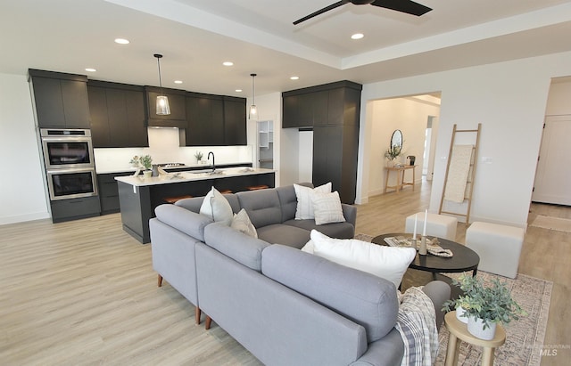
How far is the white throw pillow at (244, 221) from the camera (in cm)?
251.2
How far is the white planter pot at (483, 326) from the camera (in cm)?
117.8
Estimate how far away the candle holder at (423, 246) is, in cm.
248.3
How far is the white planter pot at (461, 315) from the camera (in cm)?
127.6
